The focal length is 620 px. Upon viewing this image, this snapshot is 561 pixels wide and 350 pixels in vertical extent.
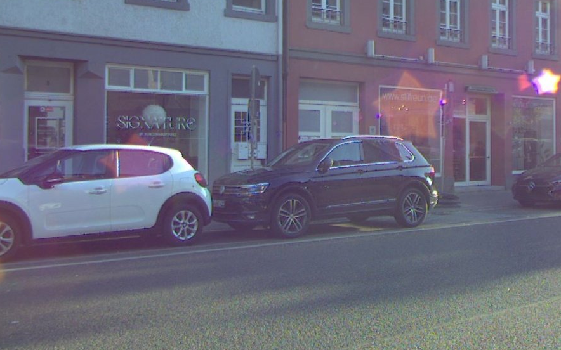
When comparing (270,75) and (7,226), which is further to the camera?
(270,75)

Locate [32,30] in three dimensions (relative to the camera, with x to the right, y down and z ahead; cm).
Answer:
(-482, -271, 1221)

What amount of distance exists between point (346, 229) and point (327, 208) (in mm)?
461

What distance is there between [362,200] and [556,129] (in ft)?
44.7

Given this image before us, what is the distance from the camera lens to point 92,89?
1296 cm

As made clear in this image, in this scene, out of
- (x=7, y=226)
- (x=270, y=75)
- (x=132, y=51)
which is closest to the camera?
(x=7, y=226)

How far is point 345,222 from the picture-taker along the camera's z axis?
460 inches

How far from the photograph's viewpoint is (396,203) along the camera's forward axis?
11.4 m

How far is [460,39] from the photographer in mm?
18749

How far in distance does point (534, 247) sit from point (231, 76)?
8558 millimetres

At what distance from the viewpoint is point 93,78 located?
12988mm

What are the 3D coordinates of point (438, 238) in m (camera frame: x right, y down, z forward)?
(2.36, 0.91, 9.33)

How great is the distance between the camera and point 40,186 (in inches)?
329

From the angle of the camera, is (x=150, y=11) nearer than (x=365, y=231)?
No

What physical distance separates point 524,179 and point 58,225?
1149cm

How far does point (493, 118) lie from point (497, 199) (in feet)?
15.3

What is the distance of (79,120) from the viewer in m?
13.0

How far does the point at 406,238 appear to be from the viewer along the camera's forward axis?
30.7 feet

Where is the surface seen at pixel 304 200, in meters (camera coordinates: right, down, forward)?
(0.41, 0.39, 10.41)

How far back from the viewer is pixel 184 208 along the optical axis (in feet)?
30.9

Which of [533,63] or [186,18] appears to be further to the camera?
[533,63]

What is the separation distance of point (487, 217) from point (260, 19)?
697cm

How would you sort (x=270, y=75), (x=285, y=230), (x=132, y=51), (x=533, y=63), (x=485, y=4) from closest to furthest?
1. (x=285, y=230)
2. (x=132, y=51)
3. (x=270, y=75)
4. (x=485, y=4)
5. (x=533, y=63)
